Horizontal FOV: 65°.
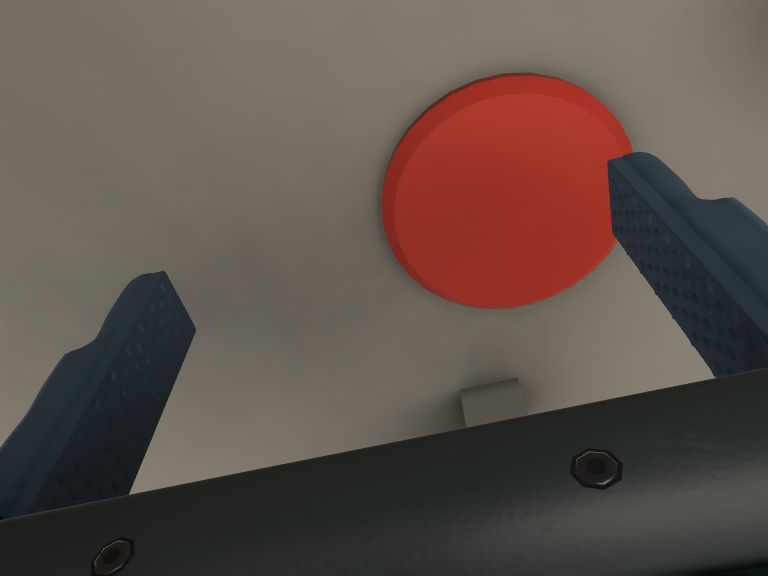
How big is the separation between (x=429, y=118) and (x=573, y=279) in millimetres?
77

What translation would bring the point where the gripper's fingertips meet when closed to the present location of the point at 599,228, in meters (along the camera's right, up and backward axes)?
(0.071, 0.011, -0.049)

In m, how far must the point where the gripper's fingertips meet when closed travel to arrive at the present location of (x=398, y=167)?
0.048

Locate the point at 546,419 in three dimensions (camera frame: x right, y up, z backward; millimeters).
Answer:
(17, -14, -64)

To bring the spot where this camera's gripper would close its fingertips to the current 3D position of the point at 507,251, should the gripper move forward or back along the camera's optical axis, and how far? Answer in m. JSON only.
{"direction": "forward", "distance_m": 0.054}

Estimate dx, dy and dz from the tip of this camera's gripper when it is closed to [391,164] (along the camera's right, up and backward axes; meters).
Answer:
(0.002, 0.030, -0.040)

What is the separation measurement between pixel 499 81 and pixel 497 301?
7.7 cm

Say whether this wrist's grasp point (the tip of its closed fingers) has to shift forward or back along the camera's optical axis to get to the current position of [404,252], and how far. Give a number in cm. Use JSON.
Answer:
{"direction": "forward", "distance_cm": 5.3}

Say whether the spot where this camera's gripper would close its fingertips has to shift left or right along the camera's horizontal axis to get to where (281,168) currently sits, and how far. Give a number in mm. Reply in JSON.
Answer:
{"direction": "left", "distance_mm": 34}

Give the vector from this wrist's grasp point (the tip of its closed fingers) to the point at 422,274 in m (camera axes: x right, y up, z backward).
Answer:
(0.013, -0.005, -0.058)

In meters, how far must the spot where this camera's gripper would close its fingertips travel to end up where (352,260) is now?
0.065

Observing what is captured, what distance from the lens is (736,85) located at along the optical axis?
18.5 cm

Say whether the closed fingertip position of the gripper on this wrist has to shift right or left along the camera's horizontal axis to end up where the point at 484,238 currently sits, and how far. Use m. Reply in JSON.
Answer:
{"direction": "right", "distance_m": 0.033}

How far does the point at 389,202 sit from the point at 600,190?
6.8 centimetres

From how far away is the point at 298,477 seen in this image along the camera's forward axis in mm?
66

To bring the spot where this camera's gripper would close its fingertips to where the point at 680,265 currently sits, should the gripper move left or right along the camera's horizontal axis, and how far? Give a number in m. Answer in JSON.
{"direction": "right", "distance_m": 0.053}

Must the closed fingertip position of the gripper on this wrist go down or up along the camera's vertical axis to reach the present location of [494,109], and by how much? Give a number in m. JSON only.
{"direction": "up", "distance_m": 0.044}

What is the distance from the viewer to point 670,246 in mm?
112

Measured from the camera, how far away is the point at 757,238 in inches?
3.96

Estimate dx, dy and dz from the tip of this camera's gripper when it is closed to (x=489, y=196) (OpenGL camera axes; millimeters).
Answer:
(34, 20, -43)
